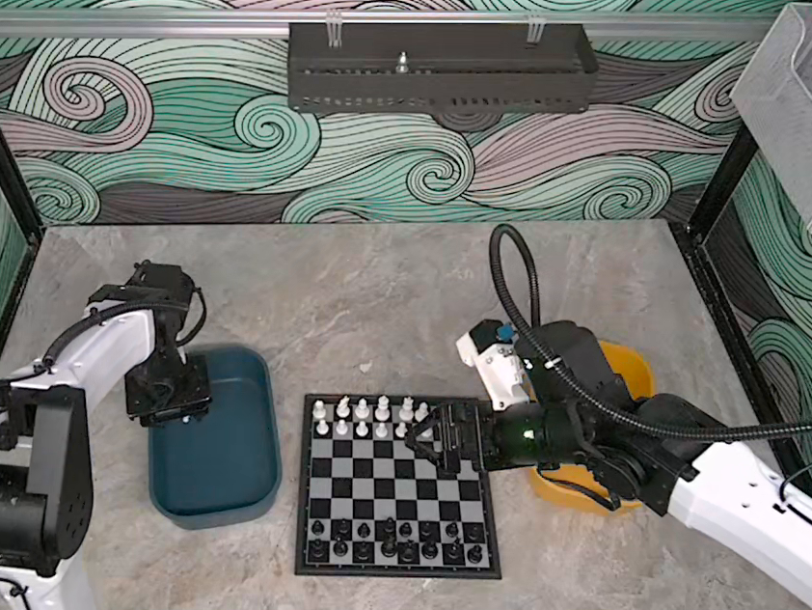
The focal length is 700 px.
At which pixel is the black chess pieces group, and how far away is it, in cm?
(384, 540), 85.0 cm
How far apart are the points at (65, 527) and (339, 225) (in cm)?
84.3
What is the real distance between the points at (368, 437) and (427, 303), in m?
0.279
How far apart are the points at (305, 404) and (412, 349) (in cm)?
20.1
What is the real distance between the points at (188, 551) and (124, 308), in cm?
37.9
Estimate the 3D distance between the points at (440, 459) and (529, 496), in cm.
31.5
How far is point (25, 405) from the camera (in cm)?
53.4
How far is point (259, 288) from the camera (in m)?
1.161
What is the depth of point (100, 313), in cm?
63.9
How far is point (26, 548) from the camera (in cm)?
50.0
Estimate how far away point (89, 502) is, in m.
0.554
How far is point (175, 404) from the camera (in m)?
0.848
